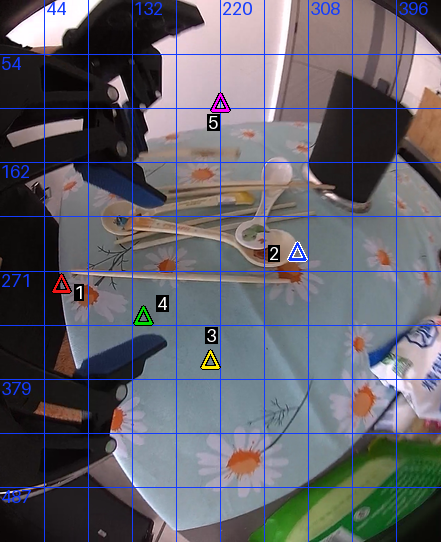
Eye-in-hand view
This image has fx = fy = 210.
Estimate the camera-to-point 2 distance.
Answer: 7.2 inches.
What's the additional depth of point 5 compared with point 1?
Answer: 39.7 inches.
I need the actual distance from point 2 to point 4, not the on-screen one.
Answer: 5.7 inches.
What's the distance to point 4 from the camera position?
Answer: 5.9 inches.
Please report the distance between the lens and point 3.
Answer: 5.3 inches.
